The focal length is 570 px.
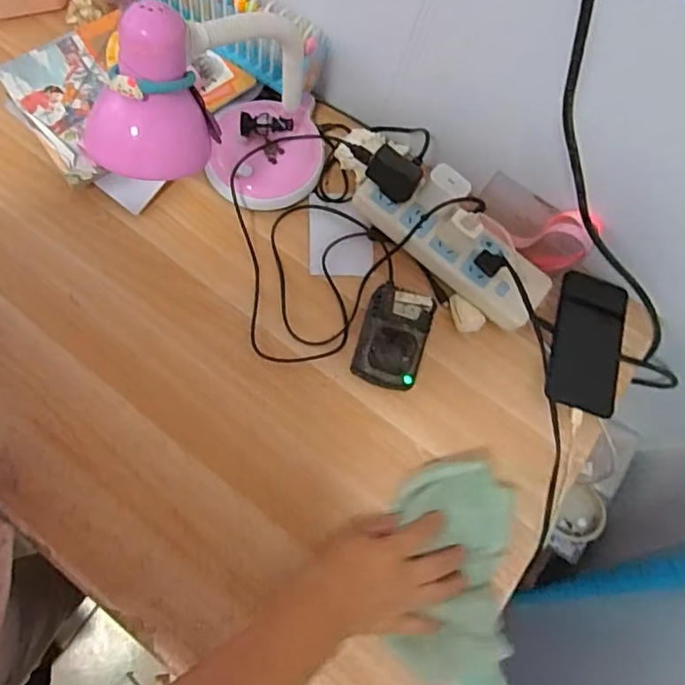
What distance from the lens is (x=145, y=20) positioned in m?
0.400

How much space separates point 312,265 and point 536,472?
32.0 cm

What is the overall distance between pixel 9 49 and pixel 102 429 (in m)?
0.504

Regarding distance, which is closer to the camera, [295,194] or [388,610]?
[388,610]

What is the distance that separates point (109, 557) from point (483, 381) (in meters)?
0.426

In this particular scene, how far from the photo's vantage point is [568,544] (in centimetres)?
91.1

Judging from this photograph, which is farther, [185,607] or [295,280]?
[295,280]

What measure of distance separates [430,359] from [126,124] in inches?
15.57

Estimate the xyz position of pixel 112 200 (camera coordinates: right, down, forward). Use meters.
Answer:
(-0.273, -0.168, 0.632)

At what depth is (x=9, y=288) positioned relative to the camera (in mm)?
598

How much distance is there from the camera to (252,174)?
25.42 inches

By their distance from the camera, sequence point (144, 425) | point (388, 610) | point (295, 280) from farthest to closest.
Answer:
point (295, 280)
point (144, 425)
point (388, 610)

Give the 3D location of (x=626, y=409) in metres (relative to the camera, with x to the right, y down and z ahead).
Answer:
(0.381, 0.087, 0.861)

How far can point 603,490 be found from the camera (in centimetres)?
92.3

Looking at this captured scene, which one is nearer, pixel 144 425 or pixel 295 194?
pixel 144 425

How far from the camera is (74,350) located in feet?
1.935

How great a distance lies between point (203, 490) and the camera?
22.88 inches

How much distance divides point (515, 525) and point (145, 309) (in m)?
0.447

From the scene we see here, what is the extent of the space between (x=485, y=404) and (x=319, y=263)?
9.35 inches

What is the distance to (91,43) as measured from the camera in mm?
642

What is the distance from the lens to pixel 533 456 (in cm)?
64.1

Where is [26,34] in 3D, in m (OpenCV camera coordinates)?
(-0.421, -0.408, 0.679)

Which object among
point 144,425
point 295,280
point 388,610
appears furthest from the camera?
point 295,280
